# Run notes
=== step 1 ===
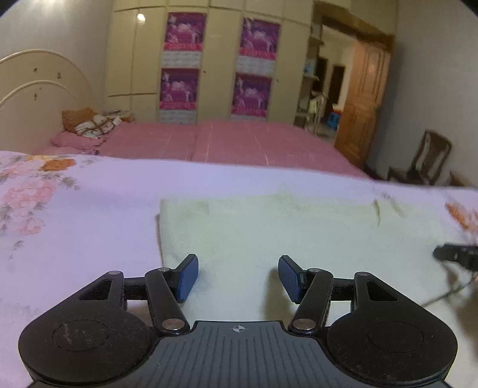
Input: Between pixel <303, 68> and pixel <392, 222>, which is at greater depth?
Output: pixel <303, 68>
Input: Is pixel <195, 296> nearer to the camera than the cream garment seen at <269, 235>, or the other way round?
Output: pixel <195, 296>
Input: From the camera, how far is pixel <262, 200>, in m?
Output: about 0.222 m
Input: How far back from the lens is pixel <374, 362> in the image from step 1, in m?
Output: about 0.042 m
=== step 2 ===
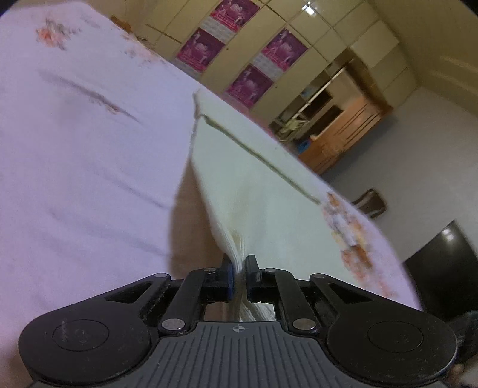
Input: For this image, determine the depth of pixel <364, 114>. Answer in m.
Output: about 2.949 m
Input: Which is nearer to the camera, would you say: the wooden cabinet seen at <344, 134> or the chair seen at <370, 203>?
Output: the chair
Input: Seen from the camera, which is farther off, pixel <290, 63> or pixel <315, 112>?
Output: pixel <315, 112>
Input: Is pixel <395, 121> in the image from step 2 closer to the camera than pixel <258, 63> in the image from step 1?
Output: no
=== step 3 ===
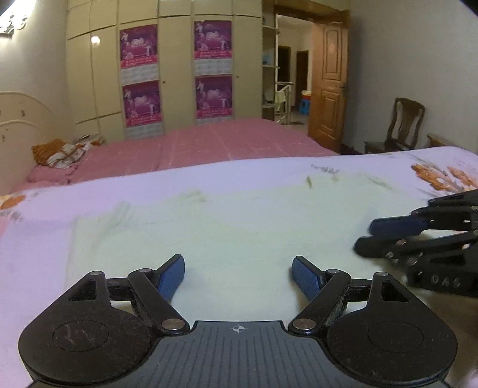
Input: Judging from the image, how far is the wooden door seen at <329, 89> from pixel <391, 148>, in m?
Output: about 1.281 m
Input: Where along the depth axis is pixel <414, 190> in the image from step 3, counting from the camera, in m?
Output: about 0.253 m
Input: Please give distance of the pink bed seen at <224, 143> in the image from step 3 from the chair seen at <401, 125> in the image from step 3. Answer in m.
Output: about 2.039 m
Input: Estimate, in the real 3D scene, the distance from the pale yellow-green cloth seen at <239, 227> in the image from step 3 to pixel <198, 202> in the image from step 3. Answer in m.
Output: about 0.049 m
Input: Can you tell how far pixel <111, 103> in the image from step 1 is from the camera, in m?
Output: about 1.855 m
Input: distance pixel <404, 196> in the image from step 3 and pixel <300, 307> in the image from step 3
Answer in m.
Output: about 0.234 m
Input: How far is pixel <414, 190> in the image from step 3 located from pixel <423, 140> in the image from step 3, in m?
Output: about 2.248 m
